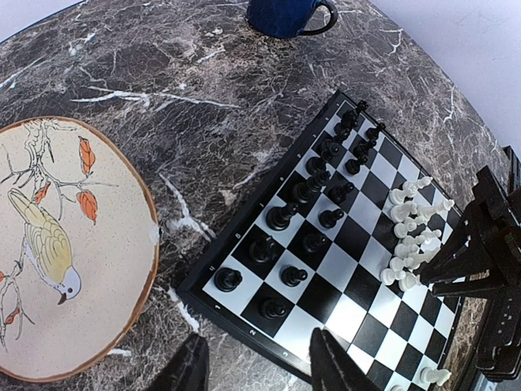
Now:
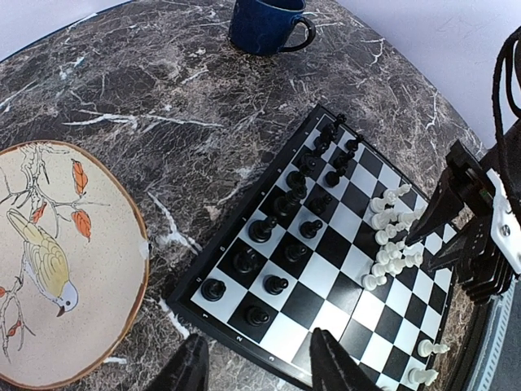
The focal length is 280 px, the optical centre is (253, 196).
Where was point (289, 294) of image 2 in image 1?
[306, 286]
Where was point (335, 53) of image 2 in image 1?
[354, 40]
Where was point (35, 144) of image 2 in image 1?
[40, 120]
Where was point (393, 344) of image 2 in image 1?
[407, 342]
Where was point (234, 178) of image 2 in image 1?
[250, 162]
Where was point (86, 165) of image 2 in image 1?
[94, 143]
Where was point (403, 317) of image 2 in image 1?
[418, 314]
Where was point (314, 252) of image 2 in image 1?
[333, 242]
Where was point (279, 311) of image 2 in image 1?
[295, 304]
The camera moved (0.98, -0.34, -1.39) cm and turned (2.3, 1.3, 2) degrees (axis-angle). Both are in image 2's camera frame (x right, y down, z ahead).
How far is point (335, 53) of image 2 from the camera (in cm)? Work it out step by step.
Match in image 1: (354, 40)
Lens distortion: too large to triangulate
Depth ≈ 42.6 cm
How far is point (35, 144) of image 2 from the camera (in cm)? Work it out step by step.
Match in image 1: (40, 120)
Lens distortion: too large to triangulate
Depth ≈ 19.4 cm
